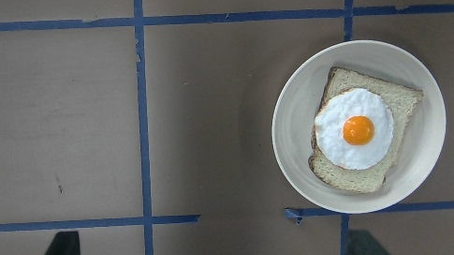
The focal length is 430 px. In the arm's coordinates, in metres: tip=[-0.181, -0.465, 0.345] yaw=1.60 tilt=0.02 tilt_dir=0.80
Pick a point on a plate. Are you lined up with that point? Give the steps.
Plate: at (289, 132)
Going straight down, the gripper lands at: (180, 98)
Offset right in the image ~ 0.127 m
Offset up in the image ~ -0.041 m
Image right, in the arm's axes = (cos(yaw), sin(yaw)) = (cos(1.60), sin(1.60)) = (-0.029, 1.000)
Image up, in the arm's axes = (-sin(yaw), cos(yaw)) = (-1.000, -0.029)
Move = offset right * image right + offset up * image up = 0.127 * (-0.029, 1.000) + (-0.041) * (-1.000, -0.029) = (0.037, 0.128) m
New position = tip + move = (-0.181, -0.465) + (0.037, 0.128) = (-0.144, -0.337) m
Length of the move = sqrt(0.037**2 + 0.128**2) = 0.133 m
Lined up (within 0.02 m)? 0.133 >= 0.02, so no
